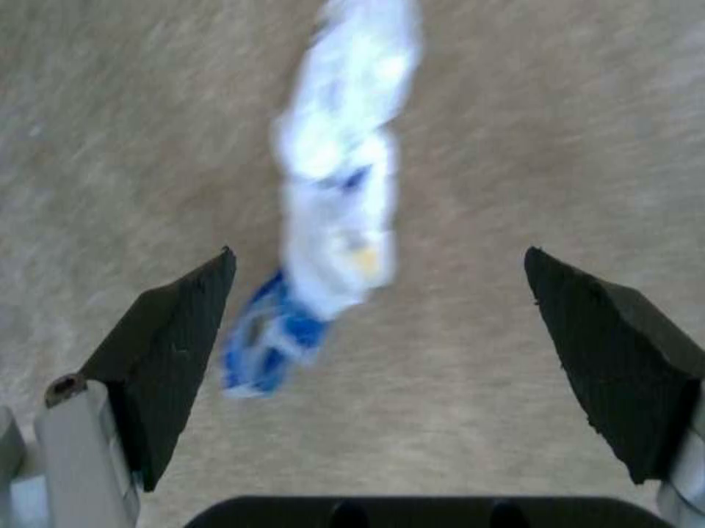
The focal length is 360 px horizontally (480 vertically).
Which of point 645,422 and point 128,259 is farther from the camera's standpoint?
point 128,259

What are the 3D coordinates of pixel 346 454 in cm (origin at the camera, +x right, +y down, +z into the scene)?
(-0.5, 7.7, 19.2)

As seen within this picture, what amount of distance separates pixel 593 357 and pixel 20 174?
12.11 inches

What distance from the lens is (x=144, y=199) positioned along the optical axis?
20.9cm

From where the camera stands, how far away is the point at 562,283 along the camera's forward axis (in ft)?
0.338

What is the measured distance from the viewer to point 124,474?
0.068m

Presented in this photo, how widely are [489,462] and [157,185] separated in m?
0.217

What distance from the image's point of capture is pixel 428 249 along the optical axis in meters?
0.185

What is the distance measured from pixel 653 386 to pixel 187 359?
107mm

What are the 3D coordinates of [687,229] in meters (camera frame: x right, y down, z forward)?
(0.156, -0.012, 0.166)

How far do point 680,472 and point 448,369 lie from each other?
0.115 metres

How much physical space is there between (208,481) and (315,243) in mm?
127

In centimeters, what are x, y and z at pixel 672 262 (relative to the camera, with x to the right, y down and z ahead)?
(15.1, -0.1, 16.7)

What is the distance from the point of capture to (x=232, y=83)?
19.9 cm

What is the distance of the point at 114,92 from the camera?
0.692ft

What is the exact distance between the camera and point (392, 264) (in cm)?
18.7

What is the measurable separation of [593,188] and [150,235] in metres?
0.239

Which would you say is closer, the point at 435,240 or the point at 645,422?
the point at 645,422

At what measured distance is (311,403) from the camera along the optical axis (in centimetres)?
19.5

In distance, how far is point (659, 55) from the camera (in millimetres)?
167

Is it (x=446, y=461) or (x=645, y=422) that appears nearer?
(x=645, y=422)
